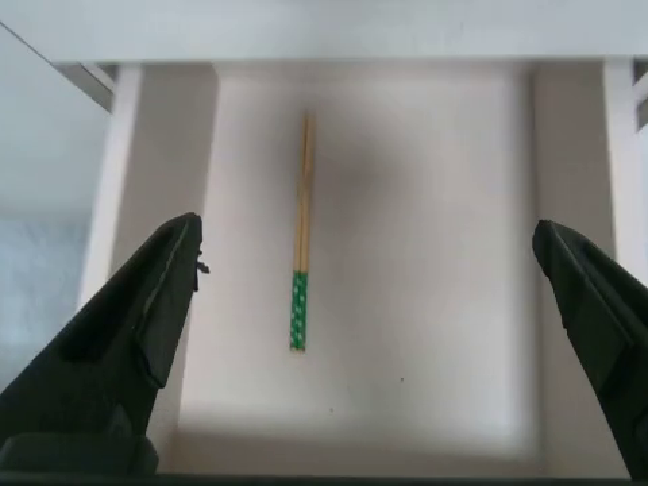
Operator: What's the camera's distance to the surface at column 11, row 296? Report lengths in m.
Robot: 0.890 m, roughly.
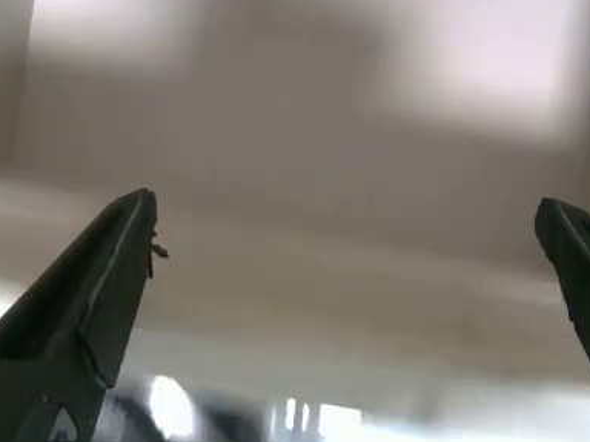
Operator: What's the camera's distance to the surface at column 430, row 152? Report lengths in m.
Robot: 0.282 m, roughly.
